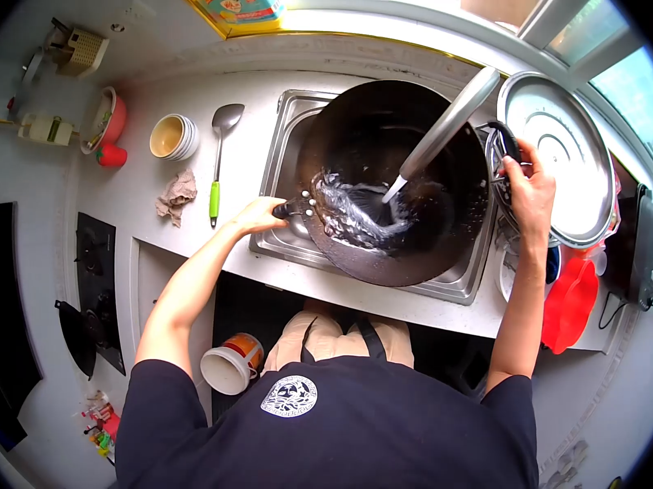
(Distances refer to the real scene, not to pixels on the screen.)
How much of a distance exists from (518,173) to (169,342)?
47.7cm

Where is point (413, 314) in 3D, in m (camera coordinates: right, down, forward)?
(0.212, 0.167, 0.566)

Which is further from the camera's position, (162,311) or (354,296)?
(354,296)

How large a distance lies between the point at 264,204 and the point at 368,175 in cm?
21.2

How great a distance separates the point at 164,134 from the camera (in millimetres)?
530

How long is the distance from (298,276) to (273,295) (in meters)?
1.16

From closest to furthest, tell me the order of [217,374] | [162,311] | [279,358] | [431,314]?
1. [162,311]
2. [279,358]
3. [431,314]
4. [217,374]

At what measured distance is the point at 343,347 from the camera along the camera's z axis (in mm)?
465

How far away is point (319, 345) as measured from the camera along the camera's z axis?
0.47 m

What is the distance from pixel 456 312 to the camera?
21.61 inches

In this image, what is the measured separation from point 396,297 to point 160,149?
0.72 metres

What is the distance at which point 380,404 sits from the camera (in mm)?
225

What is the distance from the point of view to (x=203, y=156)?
1.999 ft

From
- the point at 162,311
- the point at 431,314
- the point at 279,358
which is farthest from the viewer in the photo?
the point at 431,314

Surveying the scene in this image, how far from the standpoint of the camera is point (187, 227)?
2.114ft

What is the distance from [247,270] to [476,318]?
0.60 metres

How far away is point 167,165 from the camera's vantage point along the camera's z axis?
2.024 feet

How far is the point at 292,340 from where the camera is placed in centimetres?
54.9

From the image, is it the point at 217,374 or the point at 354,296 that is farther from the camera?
the point at 217,374

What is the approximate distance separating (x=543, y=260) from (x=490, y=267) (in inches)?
13.37

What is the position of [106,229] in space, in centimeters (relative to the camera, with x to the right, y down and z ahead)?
(-86.4, -6.4, 70.6)

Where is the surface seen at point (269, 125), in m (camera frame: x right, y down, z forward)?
(-0.140, -0.302, 0.574)
